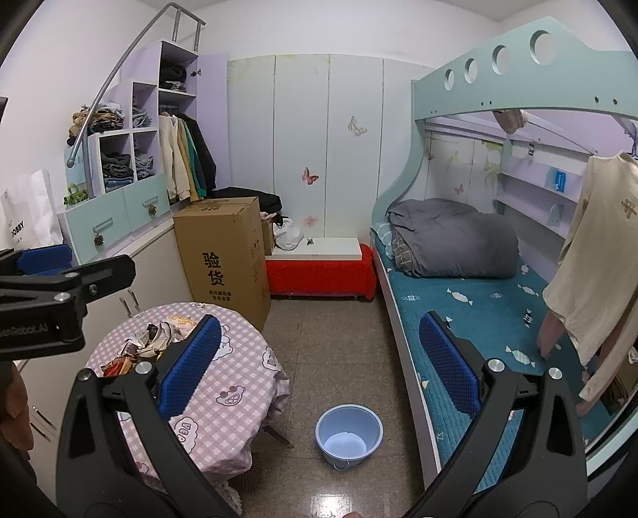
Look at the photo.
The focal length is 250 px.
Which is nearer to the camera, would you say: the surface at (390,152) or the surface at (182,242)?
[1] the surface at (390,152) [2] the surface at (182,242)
[2] the surface at (182,242)

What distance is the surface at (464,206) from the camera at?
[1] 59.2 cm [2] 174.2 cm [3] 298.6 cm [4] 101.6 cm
[2] 174.2 cm

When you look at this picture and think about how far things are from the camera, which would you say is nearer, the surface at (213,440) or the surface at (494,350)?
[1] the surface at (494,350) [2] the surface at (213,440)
[2] the surface at (213,440)

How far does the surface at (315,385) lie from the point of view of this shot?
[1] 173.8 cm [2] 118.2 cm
[2] 118.2 cm

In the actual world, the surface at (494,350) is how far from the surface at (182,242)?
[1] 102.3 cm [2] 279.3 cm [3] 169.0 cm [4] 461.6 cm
[3] 169.0 cm

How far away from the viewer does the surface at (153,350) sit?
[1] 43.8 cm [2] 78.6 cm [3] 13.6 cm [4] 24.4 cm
[1] 43.8 cm

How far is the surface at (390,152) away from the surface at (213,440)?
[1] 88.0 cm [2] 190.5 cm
[2] 190.5 cm

